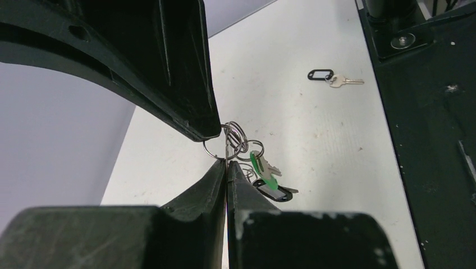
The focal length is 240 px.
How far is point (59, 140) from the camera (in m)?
0.655
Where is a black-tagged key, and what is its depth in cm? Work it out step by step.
Location: (321, 75)
Opposite edges: (307, 75), (333, 74)
Size in pixels = sqrt((333 - 307)^2 + (75 - 74)^2) = 26 px
Real size: about 4.6 cm
Depth = focal length * real size / size in pixels = 240 * 4.6 / 26 = 42.5 cm
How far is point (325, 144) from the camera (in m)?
0.366
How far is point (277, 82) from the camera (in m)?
0.488
